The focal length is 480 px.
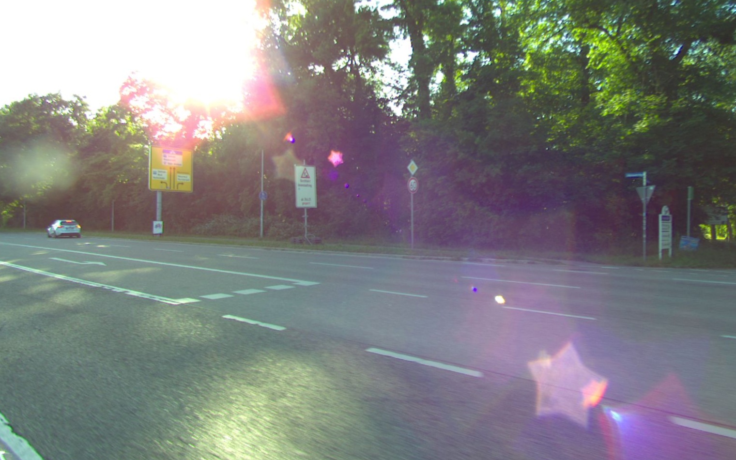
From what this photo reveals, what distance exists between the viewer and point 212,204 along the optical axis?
39251mm

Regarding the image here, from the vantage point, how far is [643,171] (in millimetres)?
19597

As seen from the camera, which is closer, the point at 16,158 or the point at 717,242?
the point at 717,242

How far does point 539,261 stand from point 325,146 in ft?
46.4

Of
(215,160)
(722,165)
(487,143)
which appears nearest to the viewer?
(487,143)

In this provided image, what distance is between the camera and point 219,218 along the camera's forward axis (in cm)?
3986

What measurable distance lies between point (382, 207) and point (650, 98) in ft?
54.3

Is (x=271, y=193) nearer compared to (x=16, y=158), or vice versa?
(x=271, y=193)

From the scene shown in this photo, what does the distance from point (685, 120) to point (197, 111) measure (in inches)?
1823

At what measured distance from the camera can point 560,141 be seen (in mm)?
20645

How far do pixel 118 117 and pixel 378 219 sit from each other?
34603 millimetres

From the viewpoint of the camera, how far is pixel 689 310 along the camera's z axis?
302 inches

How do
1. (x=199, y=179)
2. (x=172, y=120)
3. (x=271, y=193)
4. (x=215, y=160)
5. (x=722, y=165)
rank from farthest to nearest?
(x=172, y=120) → (x=215, y=160) → (x=199, y=179) → (x=271, y=193) → (x=722, y=165)

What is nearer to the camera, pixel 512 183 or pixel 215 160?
pixel 512 183

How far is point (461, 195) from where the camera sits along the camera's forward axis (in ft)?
74.7

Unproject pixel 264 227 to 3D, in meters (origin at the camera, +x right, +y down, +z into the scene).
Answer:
(-7.09, -0.19, 33.40)

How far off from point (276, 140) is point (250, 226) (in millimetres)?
6142

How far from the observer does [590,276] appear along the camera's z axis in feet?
40.5

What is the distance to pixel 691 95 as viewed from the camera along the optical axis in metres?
25.0

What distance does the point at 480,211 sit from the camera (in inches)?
843

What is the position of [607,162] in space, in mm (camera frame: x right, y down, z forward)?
(10318, -2799, 20455)

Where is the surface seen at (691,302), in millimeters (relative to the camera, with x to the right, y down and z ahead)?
(5599, 1214, 8275)

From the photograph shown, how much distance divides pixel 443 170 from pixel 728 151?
38.3 feet
